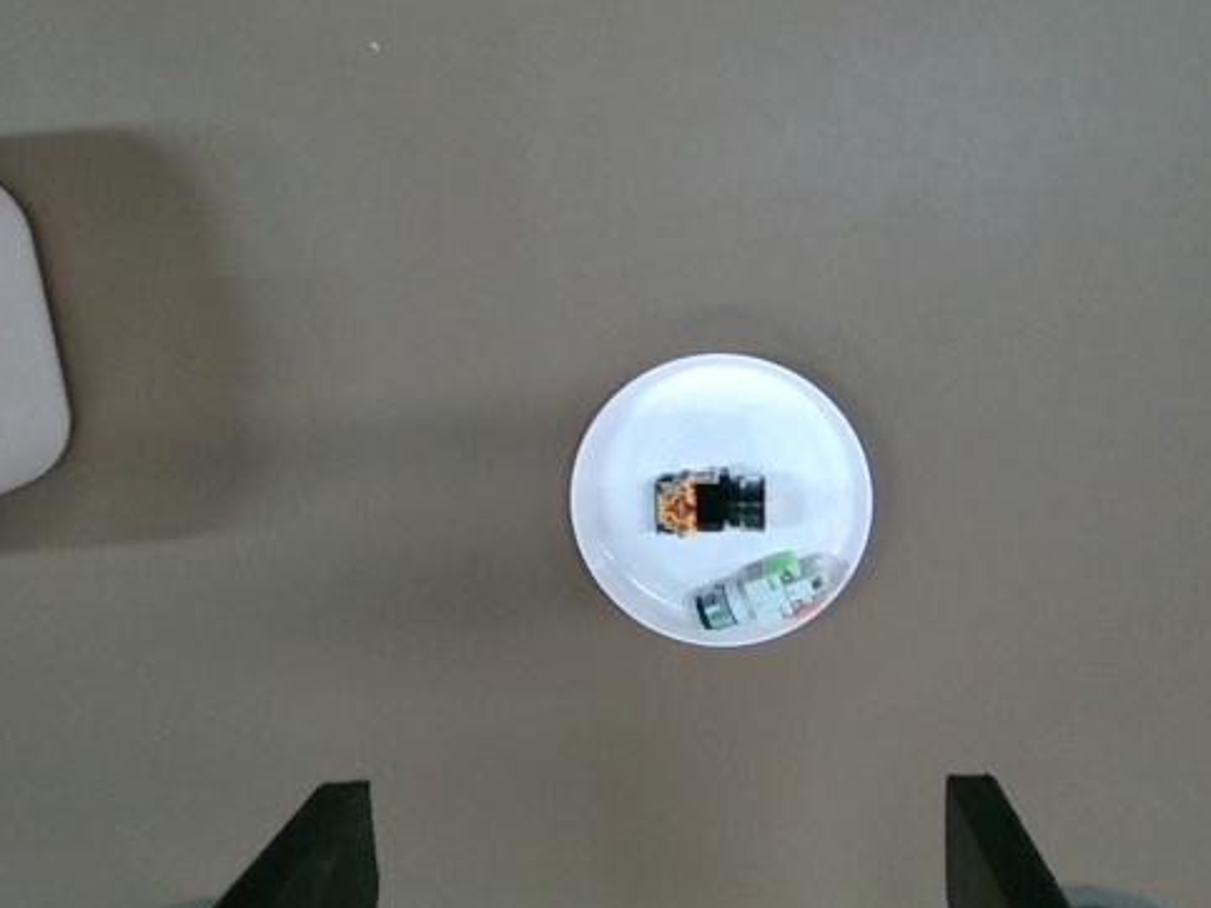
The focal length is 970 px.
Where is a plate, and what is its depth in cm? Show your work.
Position in the image: (643, 427)
Edge pixels: (616, 394), (827, 605)
Size in the image = √((827 - 616)² + (605 - 394)²) = 298 px
True size ≈ 18.3 cm
Depth = focal length · true size / size in the image = 970 · 18.3 / 298 = 59.6 cm
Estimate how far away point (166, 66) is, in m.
0.57
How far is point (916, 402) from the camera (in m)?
0.60
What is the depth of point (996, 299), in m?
0.58
